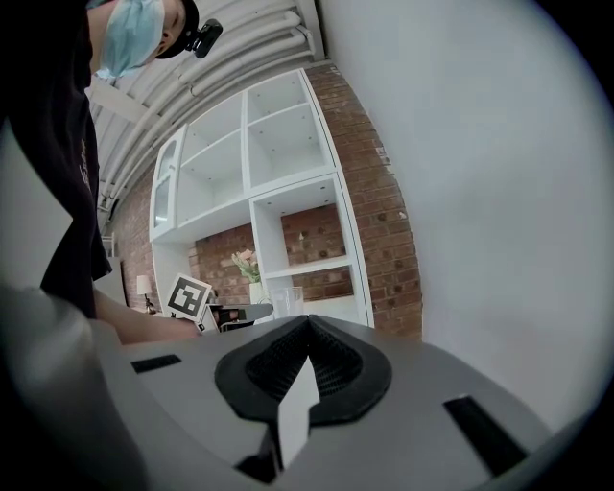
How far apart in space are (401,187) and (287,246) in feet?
2.12

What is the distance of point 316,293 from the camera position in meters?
0.70

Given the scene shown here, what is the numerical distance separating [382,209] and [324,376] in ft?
2.36

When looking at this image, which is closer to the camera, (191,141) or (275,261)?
(275,261)

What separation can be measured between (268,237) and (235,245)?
1.389ft

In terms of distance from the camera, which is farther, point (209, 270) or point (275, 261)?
point (209, 270)

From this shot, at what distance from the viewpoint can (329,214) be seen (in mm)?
697

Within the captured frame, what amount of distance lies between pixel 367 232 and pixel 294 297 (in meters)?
0.51

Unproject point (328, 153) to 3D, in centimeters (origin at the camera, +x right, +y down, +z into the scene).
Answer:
(5.9, -27.4, 39.6)

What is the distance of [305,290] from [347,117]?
103.2 cm

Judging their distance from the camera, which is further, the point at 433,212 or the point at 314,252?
the point at 314,252

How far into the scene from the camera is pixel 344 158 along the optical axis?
694mm

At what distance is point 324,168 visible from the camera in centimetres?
39.2

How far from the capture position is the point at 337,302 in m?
0.60

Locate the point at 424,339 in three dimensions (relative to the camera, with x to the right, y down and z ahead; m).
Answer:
(0.604, 0.502, 0.554)

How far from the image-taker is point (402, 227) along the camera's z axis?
630 mm

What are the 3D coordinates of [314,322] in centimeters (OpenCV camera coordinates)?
(0.4, 5.6, 9.5)

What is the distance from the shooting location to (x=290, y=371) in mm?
81

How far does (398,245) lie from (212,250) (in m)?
1.08

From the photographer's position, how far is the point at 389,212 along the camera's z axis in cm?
64.5

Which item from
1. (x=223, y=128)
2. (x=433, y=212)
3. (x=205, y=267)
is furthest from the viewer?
(x=205, y=267)

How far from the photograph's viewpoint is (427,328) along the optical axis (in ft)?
1.76

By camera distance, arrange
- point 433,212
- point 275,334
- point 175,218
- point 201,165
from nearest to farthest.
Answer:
1. point 275,334
2. point 433,212
3. point 175,218
4. point 201,165
